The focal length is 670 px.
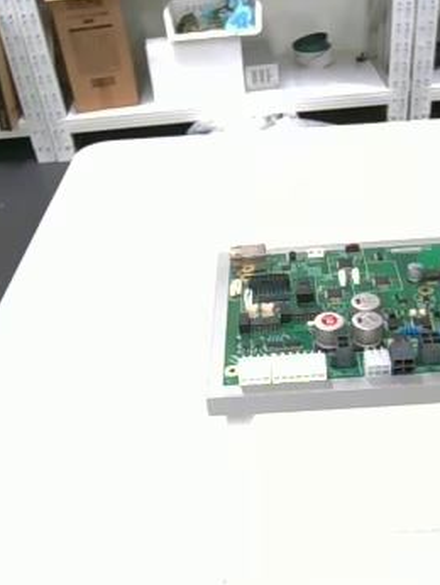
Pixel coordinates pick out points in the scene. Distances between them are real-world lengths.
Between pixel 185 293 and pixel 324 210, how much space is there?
239 mm

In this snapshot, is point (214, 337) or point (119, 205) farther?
point (119, 205)

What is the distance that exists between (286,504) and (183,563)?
0.089m

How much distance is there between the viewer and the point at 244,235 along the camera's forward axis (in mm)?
831

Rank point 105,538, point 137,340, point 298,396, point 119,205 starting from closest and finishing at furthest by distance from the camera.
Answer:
point 298,396 < point 105,538 < point 137,340 < point 119,205

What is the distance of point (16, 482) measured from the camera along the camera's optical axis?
0.543m

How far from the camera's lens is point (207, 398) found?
38.1 centimetres

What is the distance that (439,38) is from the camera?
2.619 meters

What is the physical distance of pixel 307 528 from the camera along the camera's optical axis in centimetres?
47.3

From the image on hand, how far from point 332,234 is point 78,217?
339 mm

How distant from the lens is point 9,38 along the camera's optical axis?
7.855 feet

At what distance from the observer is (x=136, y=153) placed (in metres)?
1.073

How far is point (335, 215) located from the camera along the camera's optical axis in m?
0.851

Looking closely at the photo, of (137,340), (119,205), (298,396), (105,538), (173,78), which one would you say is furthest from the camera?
(173,78)

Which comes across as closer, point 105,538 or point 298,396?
point 298,396

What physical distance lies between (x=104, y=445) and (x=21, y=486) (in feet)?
0.239

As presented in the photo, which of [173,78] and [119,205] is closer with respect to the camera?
[119,205]

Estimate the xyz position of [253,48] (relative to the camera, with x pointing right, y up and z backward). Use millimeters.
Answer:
(134, 949, -2693)

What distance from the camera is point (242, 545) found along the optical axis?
0.468m

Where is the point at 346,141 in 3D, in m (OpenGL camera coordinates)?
(0.197, 0.233, -1.045)

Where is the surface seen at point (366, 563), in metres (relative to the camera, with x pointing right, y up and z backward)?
(0.102, -0.191, -0.443)

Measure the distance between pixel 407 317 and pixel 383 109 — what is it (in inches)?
92.15

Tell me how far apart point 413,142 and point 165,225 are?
0.423m
